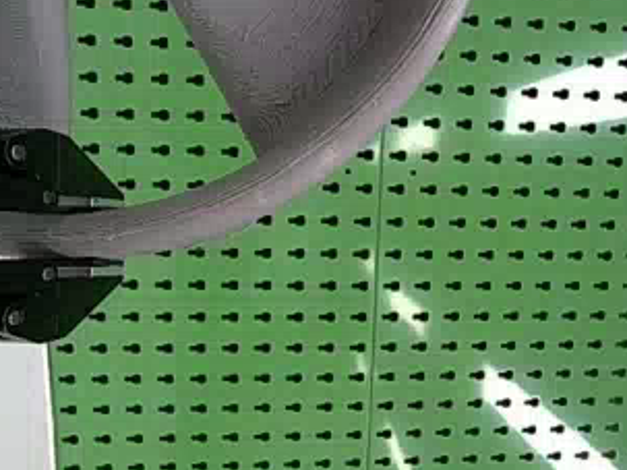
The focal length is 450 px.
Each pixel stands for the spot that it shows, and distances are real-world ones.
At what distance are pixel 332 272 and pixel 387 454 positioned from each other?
332 mm

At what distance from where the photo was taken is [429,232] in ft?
2.378

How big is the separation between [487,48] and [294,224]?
404 mm

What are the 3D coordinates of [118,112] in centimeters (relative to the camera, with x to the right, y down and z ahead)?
(-29.1, -18.3, 65.9)

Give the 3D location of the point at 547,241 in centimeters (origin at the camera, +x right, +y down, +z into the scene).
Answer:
(38.6, 1.0, 74.5)

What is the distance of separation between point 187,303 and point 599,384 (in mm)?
717

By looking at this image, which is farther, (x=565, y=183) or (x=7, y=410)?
(x=565, y=183)

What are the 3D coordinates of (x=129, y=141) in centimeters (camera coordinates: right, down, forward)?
(-27.7, -14.0, 66.3)

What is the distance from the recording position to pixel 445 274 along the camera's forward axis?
0.736 m

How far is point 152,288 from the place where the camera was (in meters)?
0.695

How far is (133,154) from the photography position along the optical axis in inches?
26.26

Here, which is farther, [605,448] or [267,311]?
[605,448]

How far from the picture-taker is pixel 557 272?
75.3cm

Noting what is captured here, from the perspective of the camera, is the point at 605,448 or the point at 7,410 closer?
the point at 7,410

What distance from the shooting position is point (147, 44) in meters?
0.648

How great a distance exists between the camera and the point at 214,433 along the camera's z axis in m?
0.728

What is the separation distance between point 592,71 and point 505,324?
42.9cm

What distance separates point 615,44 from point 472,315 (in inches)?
19.18

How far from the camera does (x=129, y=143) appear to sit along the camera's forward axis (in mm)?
664

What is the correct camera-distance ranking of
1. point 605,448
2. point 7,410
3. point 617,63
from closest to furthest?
point 7,410 → point 617,63 → point 605,448

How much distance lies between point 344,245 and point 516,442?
18.25 inches

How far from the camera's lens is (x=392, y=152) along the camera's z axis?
704 millimetres

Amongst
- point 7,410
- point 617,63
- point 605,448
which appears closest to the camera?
point 7,410
